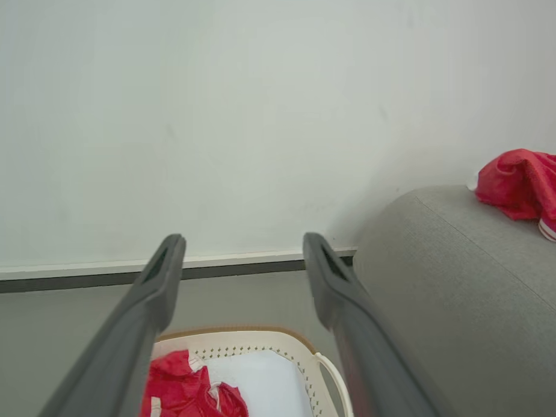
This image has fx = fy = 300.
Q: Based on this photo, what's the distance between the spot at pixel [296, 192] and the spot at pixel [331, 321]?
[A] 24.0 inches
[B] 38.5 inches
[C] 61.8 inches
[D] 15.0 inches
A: A
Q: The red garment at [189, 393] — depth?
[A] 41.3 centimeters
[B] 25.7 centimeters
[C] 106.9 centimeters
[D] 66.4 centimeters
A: A
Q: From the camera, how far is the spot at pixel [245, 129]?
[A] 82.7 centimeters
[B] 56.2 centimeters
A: B
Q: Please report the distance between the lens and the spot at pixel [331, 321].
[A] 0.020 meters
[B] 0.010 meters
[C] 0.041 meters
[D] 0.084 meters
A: D
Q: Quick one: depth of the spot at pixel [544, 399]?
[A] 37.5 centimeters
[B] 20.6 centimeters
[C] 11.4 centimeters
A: A
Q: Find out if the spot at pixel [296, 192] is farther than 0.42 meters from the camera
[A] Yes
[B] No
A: A
